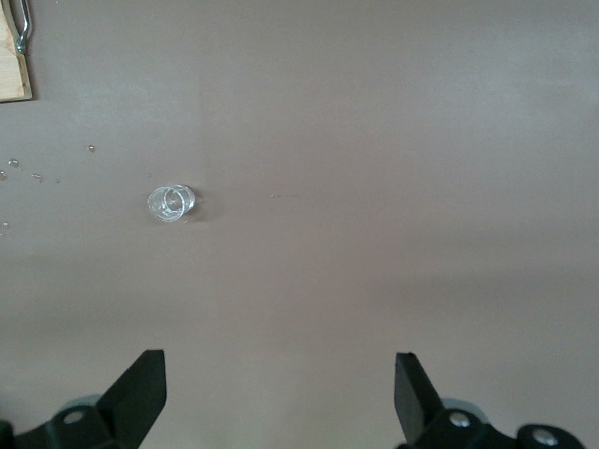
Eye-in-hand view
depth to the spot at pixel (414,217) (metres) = 0.59
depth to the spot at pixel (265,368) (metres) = 0.64
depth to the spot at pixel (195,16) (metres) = 0.54
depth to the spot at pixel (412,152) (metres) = 0.57
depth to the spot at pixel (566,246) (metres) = 0.59
